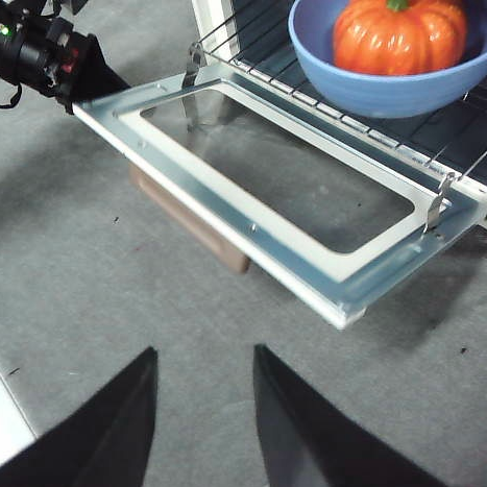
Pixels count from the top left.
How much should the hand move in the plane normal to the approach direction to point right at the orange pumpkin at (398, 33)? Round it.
right: 5 in; up: 4 in

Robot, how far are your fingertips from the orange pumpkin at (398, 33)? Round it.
approx. 10 in

